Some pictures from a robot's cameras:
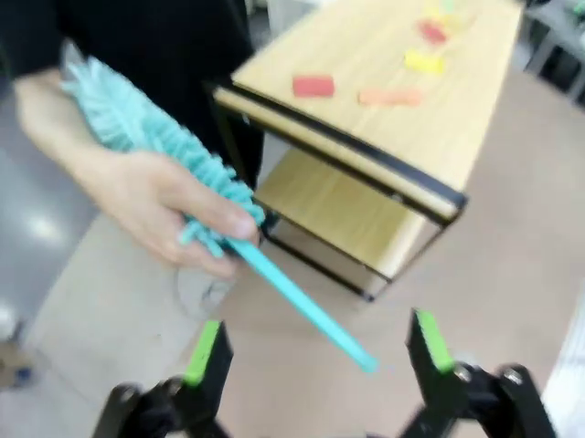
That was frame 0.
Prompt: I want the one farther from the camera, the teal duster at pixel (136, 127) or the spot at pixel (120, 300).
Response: The spot at pixel (120, 300)

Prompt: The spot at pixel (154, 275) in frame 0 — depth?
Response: Approx. 141.2 centimeters

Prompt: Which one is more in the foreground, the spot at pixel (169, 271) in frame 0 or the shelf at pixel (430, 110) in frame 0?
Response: The shelf at pixel (430, 110) in frame 0

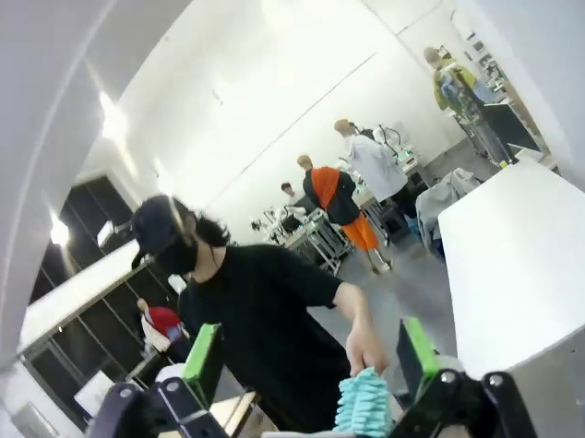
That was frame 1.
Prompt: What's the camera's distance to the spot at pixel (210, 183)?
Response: Approx. 682.2 centimeters

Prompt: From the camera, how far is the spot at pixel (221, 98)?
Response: Approx. 627.7 centimeters

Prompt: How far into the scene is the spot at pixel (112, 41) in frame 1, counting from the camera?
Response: Approx. 176.5 centimeters

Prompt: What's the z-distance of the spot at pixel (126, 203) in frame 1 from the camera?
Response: Approx. 758.5 centimeters

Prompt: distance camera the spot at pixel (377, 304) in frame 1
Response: Approx. 318.4 centimeters

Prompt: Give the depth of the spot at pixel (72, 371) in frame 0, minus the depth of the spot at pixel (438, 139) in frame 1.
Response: -467.3 centimeters

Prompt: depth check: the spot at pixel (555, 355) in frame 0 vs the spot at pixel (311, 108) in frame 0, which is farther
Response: The spot at pixel (555, 355) in frame 0

